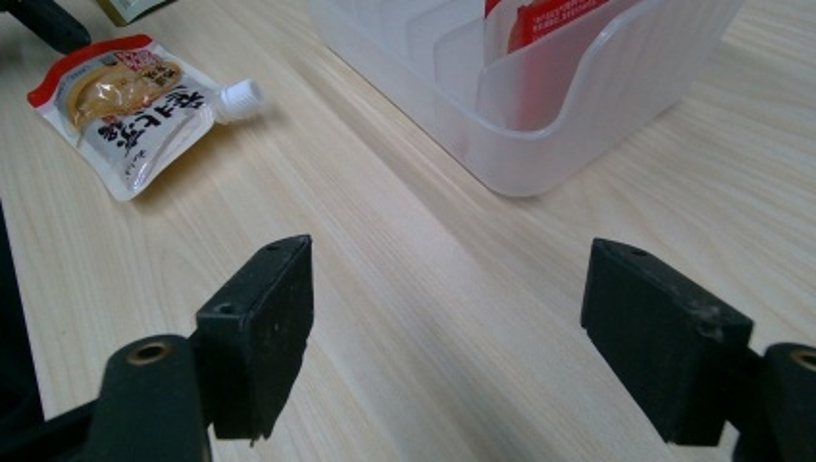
The span of the white cap at (239, 97) from edge to edge is 1.0 in.
